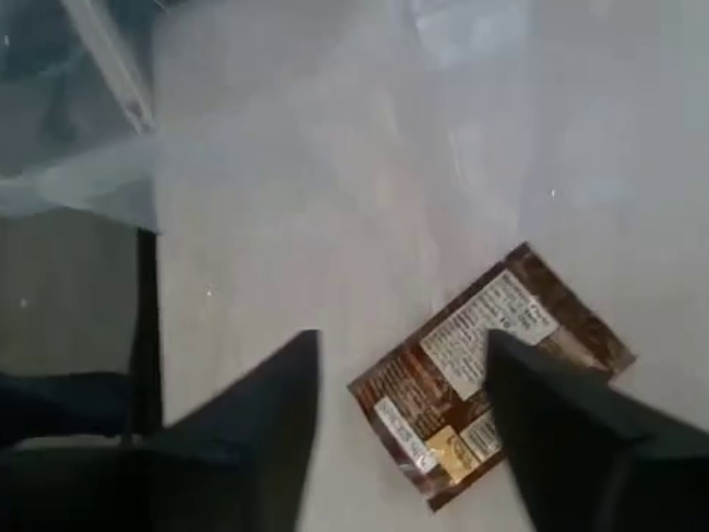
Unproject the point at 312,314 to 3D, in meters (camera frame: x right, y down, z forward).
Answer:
(-0.026, 0.029, 0.294)

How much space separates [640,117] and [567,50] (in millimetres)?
60

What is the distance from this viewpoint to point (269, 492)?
0.221ft

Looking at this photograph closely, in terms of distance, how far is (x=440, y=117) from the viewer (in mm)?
299

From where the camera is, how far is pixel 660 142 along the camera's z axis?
0.826ft

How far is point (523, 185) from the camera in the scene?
0.271 meters

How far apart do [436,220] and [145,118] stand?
0.249 metres

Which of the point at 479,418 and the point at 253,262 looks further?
the point at 253,262

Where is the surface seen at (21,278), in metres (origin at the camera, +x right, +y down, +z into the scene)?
(-1.065, 0.040, 1.533)

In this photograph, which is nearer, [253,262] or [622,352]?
[622,352]

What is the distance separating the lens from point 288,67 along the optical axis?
0.350m

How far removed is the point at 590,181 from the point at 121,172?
0.230 metres

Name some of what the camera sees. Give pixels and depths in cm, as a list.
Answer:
- glossy white worktop [619, 148]: 25.8 cm
- flat brown foil packet [460, 355]: 25.8 cm

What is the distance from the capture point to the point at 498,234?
0.269 m

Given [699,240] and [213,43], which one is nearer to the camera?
[699,240]

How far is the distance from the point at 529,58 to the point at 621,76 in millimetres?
53

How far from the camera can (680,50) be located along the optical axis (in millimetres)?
261

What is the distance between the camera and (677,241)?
0.238 m
